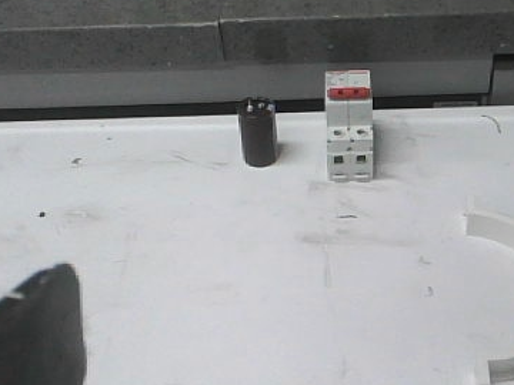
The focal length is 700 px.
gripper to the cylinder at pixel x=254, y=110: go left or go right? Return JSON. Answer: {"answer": "left"}
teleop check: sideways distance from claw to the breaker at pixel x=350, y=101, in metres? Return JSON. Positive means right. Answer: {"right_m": 0.032}
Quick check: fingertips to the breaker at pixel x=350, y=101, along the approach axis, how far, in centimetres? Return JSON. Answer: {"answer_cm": 39.1}
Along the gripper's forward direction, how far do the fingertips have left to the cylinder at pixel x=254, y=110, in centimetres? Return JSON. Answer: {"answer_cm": 41.3}
